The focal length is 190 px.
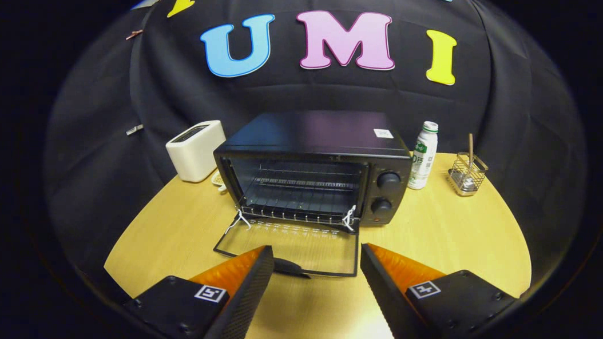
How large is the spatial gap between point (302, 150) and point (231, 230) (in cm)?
26.8

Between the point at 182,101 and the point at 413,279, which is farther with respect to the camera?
the point at 182,101

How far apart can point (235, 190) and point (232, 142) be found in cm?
11.3

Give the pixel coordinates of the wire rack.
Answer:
(301,190)

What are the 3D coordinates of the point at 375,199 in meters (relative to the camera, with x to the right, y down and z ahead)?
(0.127, 0.060, 0.301)

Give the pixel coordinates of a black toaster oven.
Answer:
(313, 164)

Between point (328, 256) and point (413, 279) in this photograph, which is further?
point (328, 256)

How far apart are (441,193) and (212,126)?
2.446 ft

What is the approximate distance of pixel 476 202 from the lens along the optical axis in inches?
12.58

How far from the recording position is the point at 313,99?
2.210ft

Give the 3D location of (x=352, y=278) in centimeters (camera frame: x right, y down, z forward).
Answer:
(8.3, 21.5, 26.1)

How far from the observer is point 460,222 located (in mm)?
291

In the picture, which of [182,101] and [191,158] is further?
[182,101]

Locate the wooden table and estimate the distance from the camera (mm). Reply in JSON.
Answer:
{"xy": [451, 238], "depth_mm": 268}

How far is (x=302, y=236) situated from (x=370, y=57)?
698 millimetres

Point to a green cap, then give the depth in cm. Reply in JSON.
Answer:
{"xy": [431, 126], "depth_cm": 35.4}

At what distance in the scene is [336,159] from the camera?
0.263m

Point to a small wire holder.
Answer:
(466, 172)

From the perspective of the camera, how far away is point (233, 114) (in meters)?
0.740

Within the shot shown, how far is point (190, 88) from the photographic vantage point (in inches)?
25.23

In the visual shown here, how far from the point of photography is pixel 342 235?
1.124ft

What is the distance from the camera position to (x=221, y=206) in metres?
0.467

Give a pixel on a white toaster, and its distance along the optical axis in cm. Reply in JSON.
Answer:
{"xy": [195, 149], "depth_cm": 53.4}
